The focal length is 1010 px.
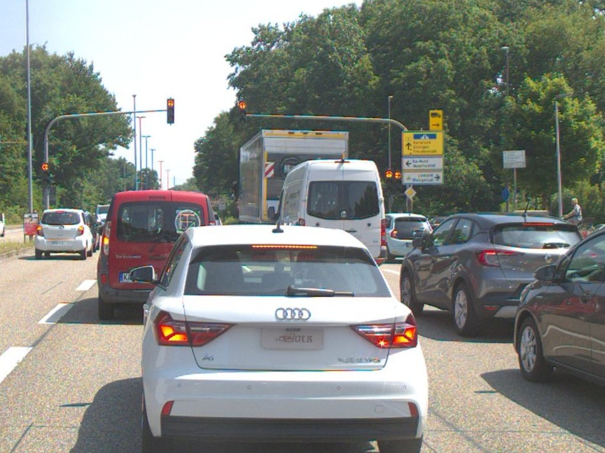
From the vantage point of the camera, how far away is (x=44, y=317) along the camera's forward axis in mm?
14043

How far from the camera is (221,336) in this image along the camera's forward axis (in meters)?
5.78

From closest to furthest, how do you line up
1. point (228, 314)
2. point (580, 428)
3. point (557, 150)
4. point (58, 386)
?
point (228, 314)
point (580, 428)
point (58, 386)
point (557, 150)

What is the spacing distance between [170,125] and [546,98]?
18.1 metres

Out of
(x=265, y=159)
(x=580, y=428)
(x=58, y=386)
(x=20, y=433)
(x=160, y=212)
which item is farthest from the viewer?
(x=265, y=159)

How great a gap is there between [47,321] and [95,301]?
3272 millimetres

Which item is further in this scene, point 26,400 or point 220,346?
point 26,400

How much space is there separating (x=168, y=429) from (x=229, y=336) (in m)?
0.60

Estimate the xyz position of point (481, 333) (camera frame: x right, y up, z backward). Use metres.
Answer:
(2.27, -1.30, -13.30)

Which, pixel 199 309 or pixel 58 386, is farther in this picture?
pixel 58 386

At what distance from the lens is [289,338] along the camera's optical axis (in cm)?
583

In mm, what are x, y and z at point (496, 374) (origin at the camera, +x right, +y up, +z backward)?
(1853, -1361, -10021)

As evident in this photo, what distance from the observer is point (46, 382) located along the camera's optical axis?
8834 mm

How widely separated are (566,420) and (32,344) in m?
5.98

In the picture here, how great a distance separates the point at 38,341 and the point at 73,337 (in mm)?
515

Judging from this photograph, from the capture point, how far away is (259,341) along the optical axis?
5.78 m

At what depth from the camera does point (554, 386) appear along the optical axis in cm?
940

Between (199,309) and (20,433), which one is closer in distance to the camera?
(199,309)

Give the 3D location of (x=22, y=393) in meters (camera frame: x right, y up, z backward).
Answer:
(-2.35, -1.34, -8.35)

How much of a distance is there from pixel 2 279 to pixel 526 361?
14475 millimetres

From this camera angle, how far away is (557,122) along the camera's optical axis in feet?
146

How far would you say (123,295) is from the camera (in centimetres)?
1368

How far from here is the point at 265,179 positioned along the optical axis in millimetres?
30196
